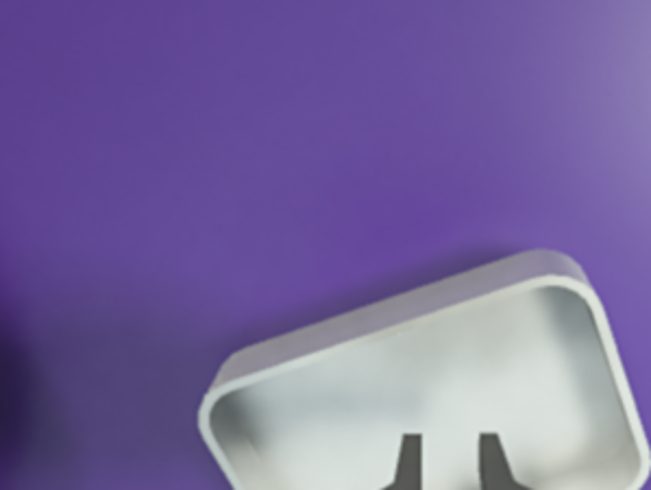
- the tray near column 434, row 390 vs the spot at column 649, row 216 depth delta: 3 cm
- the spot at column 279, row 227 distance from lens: 19 cm
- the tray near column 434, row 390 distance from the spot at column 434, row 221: 6 cm
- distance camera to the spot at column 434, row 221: 18 cm
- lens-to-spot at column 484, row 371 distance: 20 cm
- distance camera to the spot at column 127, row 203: 20 cm
